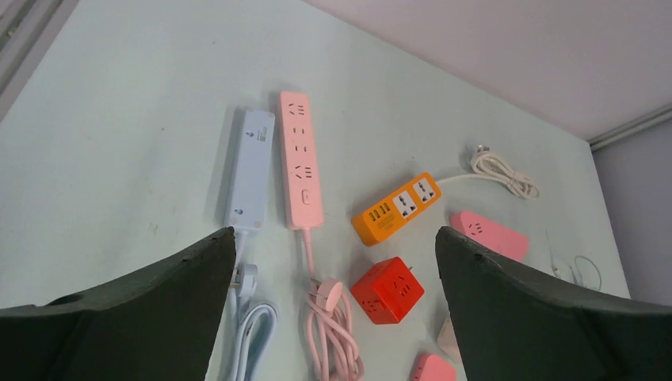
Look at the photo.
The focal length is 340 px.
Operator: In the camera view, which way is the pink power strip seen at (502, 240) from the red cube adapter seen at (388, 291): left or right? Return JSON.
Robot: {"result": "right"}
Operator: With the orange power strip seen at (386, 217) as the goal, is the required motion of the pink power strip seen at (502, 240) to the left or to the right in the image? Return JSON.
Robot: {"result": "left"}
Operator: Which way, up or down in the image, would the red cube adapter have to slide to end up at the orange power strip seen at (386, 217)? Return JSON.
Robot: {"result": "up"}
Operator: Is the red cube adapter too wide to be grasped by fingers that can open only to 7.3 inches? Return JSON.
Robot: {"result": false}
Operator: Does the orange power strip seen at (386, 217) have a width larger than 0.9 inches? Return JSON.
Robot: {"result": true}
